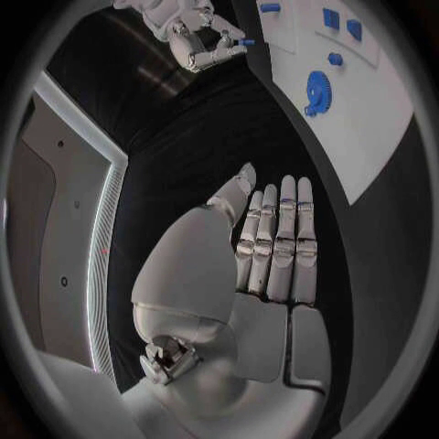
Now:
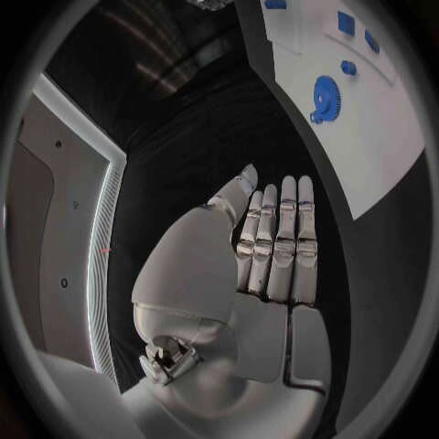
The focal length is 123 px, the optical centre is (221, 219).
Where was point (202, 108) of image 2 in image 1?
[202, 110]
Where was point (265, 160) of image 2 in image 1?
[264, 160]
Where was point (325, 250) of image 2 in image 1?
[324, 247]
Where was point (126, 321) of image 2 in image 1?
[126, 321]
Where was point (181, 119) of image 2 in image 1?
[182, 121]
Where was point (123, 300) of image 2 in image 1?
[123, 300]
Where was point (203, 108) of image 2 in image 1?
[203, 110]
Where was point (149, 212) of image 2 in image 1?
[150, 212]
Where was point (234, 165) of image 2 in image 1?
[234, 164]
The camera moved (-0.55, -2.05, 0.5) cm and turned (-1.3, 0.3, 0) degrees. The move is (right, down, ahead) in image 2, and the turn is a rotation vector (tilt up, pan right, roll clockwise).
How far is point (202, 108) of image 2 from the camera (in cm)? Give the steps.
In image 1: (202, 110)
Lens distortion: too large to triangulate
Depth ≈ 94.5 cm
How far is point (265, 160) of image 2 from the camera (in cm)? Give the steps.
In image 1: (264, 160)
Lens distortion: too large to triangulate
Depth ≈ 65.2 cm
